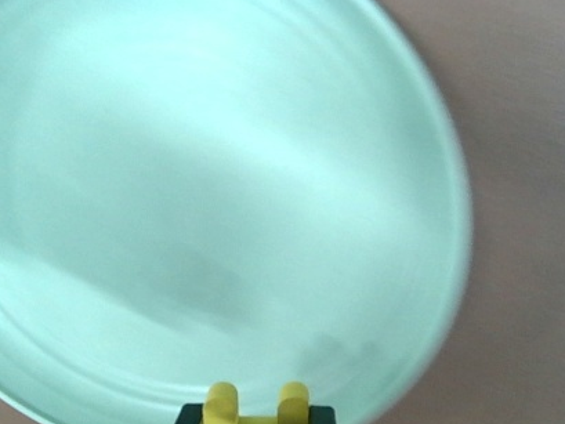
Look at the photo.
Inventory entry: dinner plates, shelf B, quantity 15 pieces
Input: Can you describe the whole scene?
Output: A round, pale mint green plate fills most of the view, resting on a plain brownish surface. The plate is empty, with soft light and shadows across it. Two yellow gripper fingertips with dark parts beside them show at the bottom edge, and the image is a bit blurry.
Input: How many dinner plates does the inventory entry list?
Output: The entry lists 15 pieces.
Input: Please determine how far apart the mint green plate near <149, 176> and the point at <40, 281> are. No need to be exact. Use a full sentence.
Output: Taking depth into account, the mint green plate near <149, 176> and the point at <40, 281> are 66 millimeters apart.
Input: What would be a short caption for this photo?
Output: Empty mint green plate from above
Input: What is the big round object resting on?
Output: The plate is resting on a plain brownish surface.
